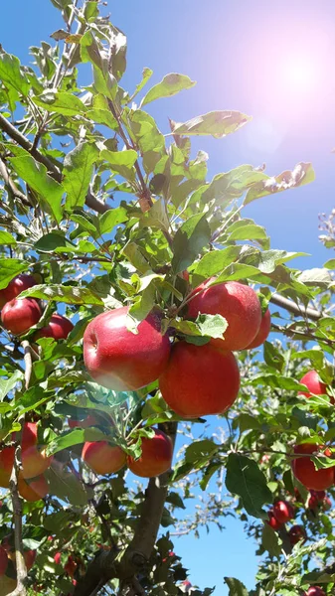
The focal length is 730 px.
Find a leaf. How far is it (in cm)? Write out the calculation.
Position in the image: (63, 294)
Edges: (22, 292), (100, 298)
Size in the image = sqrt((100 - 22)^2 + (298 - 292)^2) = 78 px
Real size: about 7.5 cm
Distance = focal length * real size / size in the image = 730 * 7.5 / 78 = 70.2 cm
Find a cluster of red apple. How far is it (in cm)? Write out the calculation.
Position in the image: (181, 359)
Edges: (87, 367), (266, 335)
Size in the image = sqrt((266 - 87)^2 + (367 - 335)^2) = 182 px
Real size: about 16.8 cm
Distance = focal length * real size / size in the image = 730 * 16.8 / 182 = 67.4 cm
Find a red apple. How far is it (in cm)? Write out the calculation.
Position in the image: (124, 351)
Edges: (83, 342), (167, 360)
Size in the image = sqrt((167 - 83)^2 + (360 - 342)^2) = 86 px
Real size: about 7.6 cm
Distance = focal length * real size / size in the image = 730 * 7.6 / 86 = 64.5 cm
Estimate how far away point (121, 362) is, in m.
0.641
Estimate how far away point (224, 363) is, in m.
0.694
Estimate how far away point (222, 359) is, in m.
0.695
